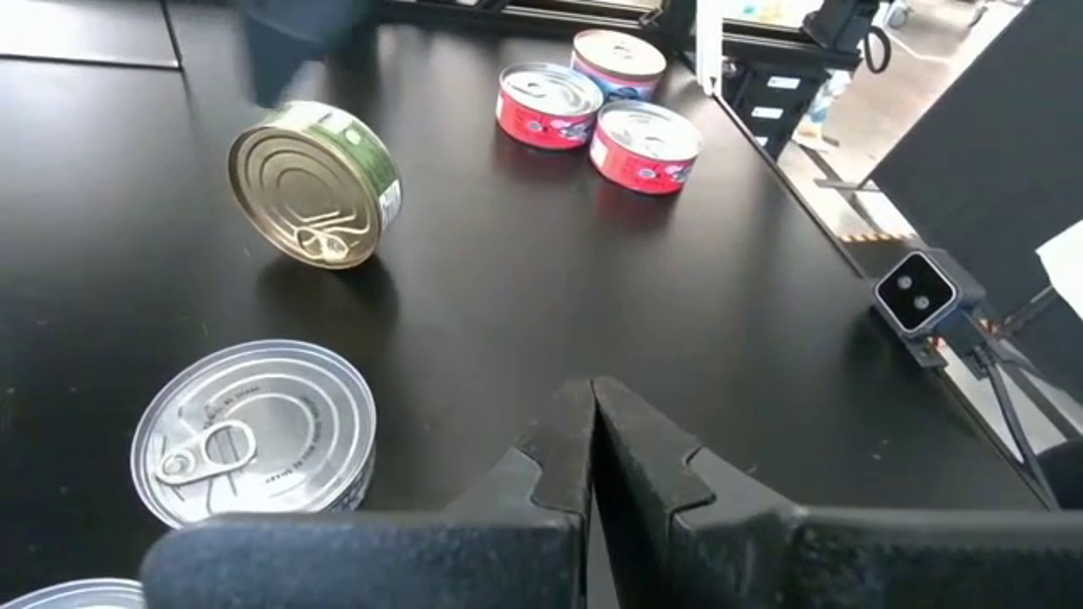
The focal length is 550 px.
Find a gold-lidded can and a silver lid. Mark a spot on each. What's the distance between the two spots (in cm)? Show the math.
Gold-lidded can: at (313, 175), depth ≈ 27.7 cm
Silver lid: at (547, 87), depth ≈ 44.9 cm
Gap across the image ≈ 16.5 cm
Depth gap = 44.9 − 27.7 = 17.2 cm
Straight-line distance = √(gap across the image² + depth gap²) = √(16.5² + 17.2²) = 23.8 cm
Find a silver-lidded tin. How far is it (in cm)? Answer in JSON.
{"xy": [254, 442], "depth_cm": 20.6}
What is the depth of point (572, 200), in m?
0.402
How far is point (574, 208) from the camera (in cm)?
39.5
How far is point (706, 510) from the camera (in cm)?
5.8
